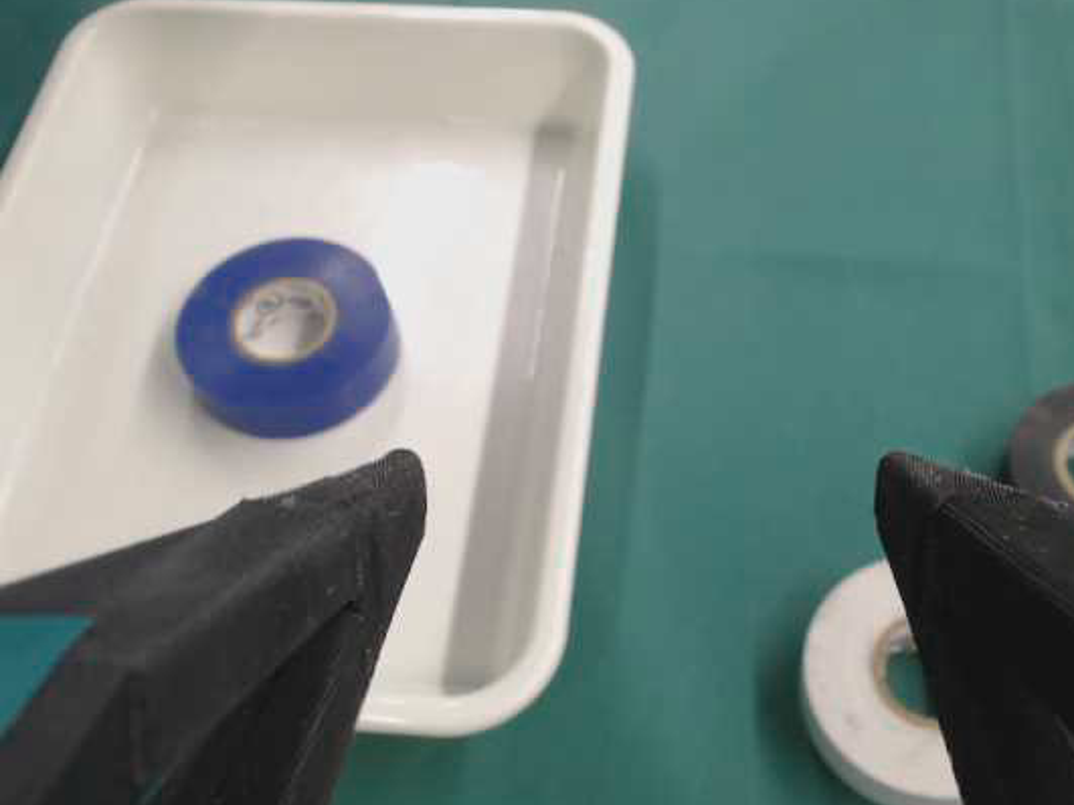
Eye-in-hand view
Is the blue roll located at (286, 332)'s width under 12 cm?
yes

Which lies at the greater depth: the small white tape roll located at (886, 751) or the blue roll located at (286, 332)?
the blue roll

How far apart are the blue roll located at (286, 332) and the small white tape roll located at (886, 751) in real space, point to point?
25.6 cm

